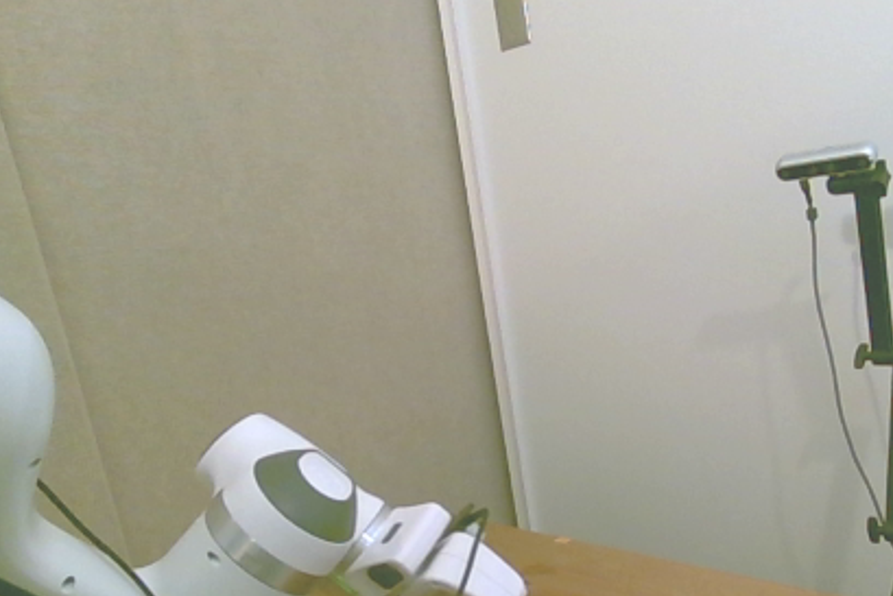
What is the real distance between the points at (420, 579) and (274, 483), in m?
0.14
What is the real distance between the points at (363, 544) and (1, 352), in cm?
29.8
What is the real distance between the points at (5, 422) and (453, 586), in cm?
30.9
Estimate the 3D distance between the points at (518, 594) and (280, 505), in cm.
19.1
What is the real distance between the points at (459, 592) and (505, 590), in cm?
3.4
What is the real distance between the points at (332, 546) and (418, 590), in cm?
9.7
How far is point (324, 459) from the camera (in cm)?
62.9
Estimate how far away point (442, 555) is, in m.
0.65
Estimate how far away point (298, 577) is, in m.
0.58
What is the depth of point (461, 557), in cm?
64.5
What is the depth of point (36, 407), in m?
0.45
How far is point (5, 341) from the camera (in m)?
0.44
